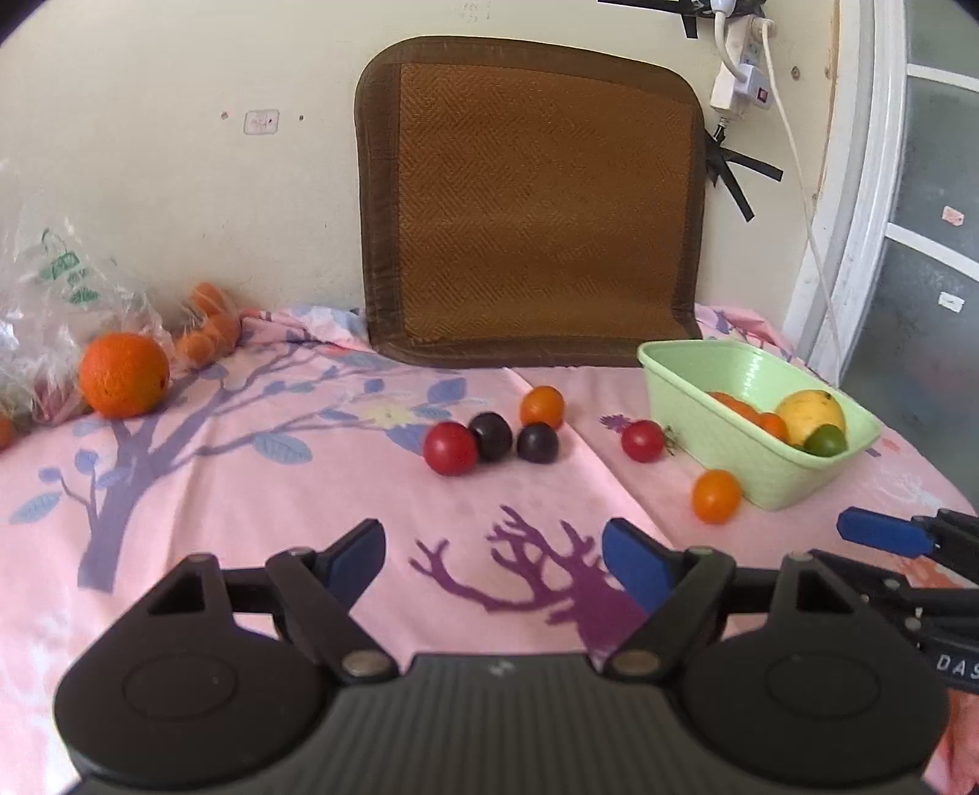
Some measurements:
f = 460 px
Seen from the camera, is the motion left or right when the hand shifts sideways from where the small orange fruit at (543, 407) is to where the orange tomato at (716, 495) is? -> Right.
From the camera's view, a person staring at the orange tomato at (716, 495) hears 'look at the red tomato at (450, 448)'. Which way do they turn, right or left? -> Left.
